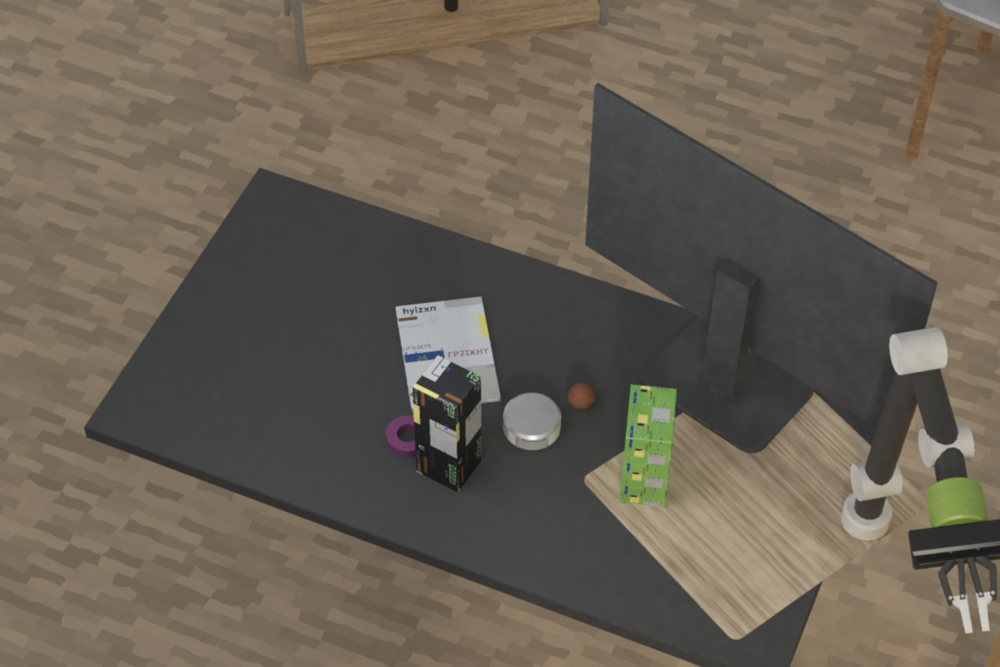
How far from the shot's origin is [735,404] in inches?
119.87

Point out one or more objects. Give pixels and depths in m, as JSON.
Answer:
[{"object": "ball", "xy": [581, 396], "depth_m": 3.020}, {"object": "can", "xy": [532, 421], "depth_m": 2.994}]

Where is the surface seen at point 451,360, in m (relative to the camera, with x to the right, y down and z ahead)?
(-0.072, 0.041, 3.094)

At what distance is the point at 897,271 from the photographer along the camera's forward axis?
8.657 ft

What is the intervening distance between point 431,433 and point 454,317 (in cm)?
31.5

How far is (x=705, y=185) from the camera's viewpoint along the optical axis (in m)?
2.80

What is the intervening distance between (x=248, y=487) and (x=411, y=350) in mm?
334

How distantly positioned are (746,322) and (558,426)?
31.7cm

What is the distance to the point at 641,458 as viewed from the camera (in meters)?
2.85

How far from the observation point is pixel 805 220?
269.9cm

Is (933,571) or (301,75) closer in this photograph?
(933,571)

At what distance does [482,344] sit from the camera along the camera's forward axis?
122.52 inches

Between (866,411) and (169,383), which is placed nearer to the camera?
(866,411)

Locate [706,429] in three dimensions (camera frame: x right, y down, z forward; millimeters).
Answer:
(305, 142, 3028)

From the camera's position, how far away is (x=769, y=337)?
9.582ft

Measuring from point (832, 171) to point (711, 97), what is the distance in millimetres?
334

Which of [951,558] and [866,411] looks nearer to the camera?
[951,558]

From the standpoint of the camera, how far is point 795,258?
2.76m
